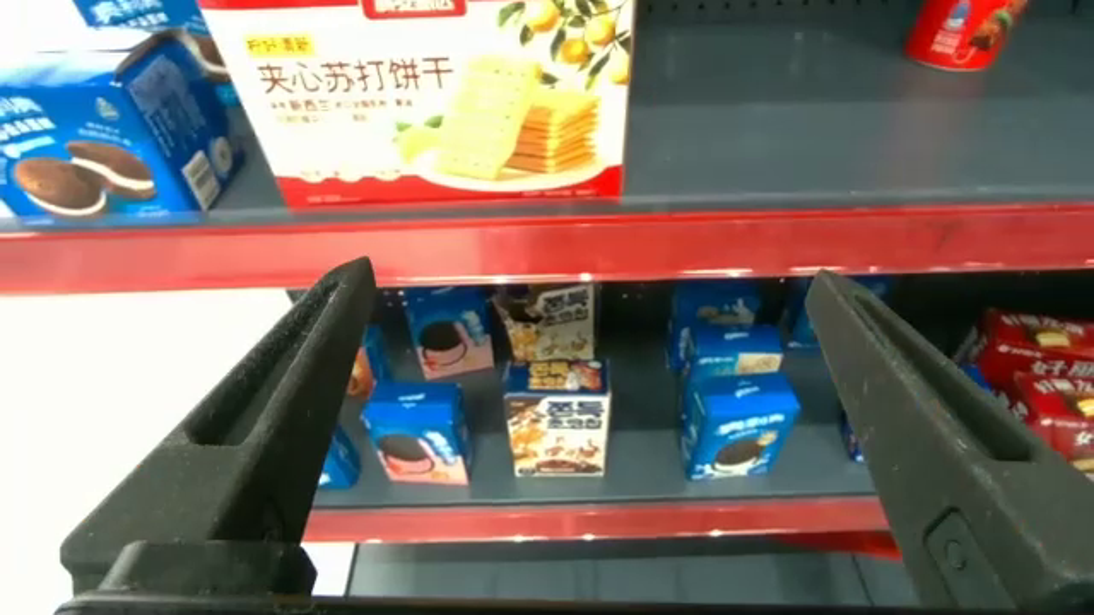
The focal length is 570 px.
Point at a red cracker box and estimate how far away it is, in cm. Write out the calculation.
Location: (423, 101)
Edge pixels: (243, 104), (626, 104)
Span in pixels = 626 − 243 = 383 px
True span ≈ 19.5 cm
Distance from the camera = focal length × true span / span in pixels = 570 × 19.5 / 383 = 29.0 cm
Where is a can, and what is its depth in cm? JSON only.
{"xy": [963, 28], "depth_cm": 42.3}
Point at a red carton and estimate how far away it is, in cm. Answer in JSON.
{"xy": [1053, 407], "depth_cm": 59.7}
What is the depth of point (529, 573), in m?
0.928
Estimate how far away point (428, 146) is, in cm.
30.0
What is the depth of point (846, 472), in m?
0.663
